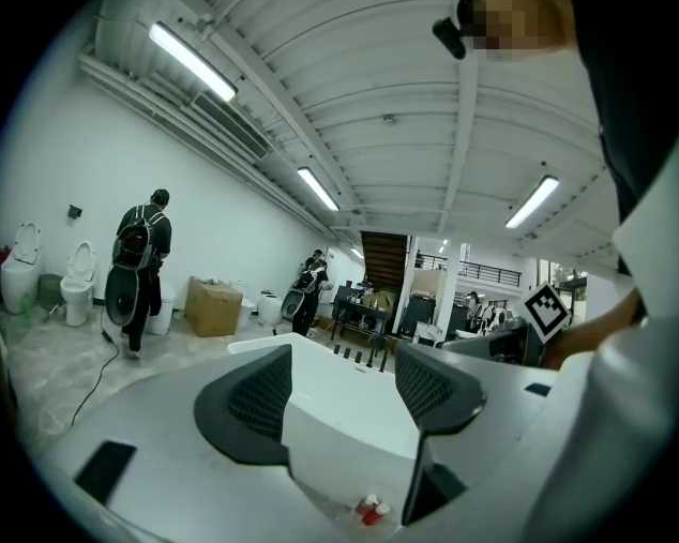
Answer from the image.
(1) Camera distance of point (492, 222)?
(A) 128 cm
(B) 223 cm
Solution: B
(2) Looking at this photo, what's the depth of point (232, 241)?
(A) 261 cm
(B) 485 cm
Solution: A
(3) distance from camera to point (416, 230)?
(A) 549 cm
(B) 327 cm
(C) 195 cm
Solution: B
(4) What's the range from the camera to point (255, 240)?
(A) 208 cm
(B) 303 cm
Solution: B
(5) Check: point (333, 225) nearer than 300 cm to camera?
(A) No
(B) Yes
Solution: A
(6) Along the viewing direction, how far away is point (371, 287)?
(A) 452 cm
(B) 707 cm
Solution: A
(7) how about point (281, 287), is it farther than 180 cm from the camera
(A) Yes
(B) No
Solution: A
